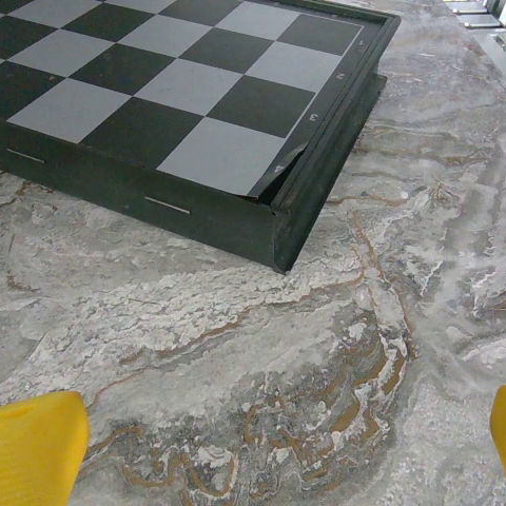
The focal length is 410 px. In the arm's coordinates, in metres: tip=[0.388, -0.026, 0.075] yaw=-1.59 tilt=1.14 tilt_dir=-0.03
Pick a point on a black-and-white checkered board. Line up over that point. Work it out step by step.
Black-and-white checkered board: at (194, 90)
Where the gripper would land: (287, 468)
Gap right in the image ≈ -0.043 m
Gap up in the image ≈ 0.158 m
Image right, in the arm's axes = (cos(yaw), sin(yaw)) = (cos(-1.59), sin(-1.59)) = (-0.019, -1.000)
Image up, in the arm's axes = (-sin(yaw), cos(yaw)) = (1.000, -0.019)
Move = gap right × image right + gap up × image up = -0.043 × (-0.019, -1.000) + 0.158 × (1.000, -0.019) = (0.159, 0.040) m
Target = tip + move = (0.388, -0.026) + (0.159, 0.040) = (0.547, 0.014) m
Distance to move = √(0.159² + 0.040²) = 0.164 m
Lined up to begin with (within 0.02 m)? 0.164 ≥ 0.02, so no
